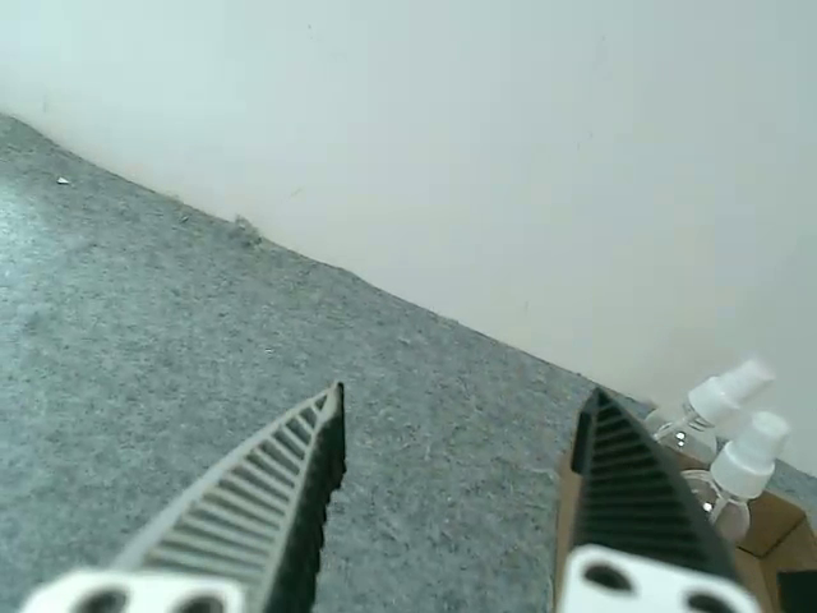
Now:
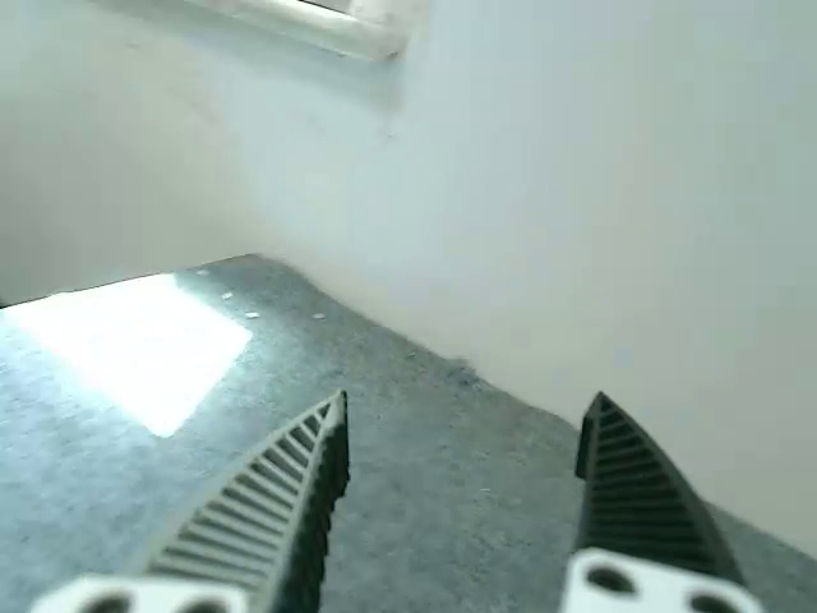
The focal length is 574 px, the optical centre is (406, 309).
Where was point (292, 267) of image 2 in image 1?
[21, 122]
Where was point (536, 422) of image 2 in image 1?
[324, 278]
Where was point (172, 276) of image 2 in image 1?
out of view
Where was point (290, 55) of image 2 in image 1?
out of view
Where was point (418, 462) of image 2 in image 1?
[195, 332]
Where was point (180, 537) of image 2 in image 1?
on the gripper
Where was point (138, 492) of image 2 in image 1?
out of view
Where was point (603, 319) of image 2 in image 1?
[381, 170]
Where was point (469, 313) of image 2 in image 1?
[244, 169]
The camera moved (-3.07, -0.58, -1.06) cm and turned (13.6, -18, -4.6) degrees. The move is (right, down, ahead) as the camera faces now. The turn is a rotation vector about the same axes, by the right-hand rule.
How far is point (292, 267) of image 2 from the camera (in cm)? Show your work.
Match in image 1: (21, 122)
Lens distortion: small
Corrected for the turn = (21, 122) rotated by (-13.6, 18, 4.6) degrees = (262, 261)
Disparity in x = 262 - 292 = -30 px
Pixels from centre = 262 - 406 = -144 px
Depth = (focal length * move right - pixels from centre * move ahead) / disparity = (574 * (-3.07) - (-144) * (-1.06)) / (-30) = (-1762.18 - 152.64) / (-30) = -1914.82 / (-30) = 63.8 cm
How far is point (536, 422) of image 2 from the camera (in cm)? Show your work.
Match in image 1: (324, 278)
Lens distortion: small
Corrected for the turn = (324, 278) rotated by (-13.6, 18, 4.6) degrees = (504, 417)
Disparity in x = 504 - 536 = -32 px
Pixels from centre = 504 - 406 = 98 px
Depth = (focal length * move right - pixels from centre * move ahead) / disparity = (574 * (-3.07) - 98 * (-1.06)) / (-32) = (-1762.18 - (-103.88)) / (-32) = -1658.3 / (-32) = 51.8 cm
